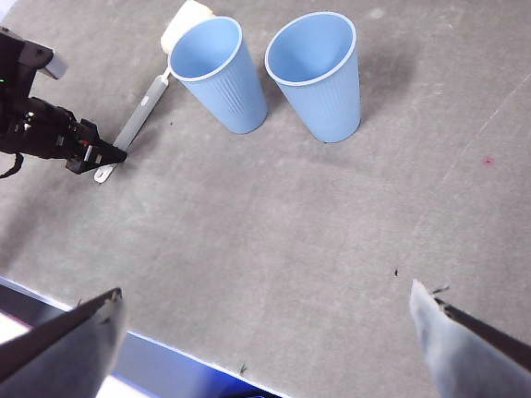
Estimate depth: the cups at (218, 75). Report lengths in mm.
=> Close to 398 mm.
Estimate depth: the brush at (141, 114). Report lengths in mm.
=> Close to 563 mm.
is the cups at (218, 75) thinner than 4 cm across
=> No
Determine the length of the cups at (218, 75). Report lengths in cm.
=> Somewhere around 12.0 cm.
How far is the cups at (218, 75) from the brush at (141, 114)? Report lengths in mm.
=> I get 207 mm.
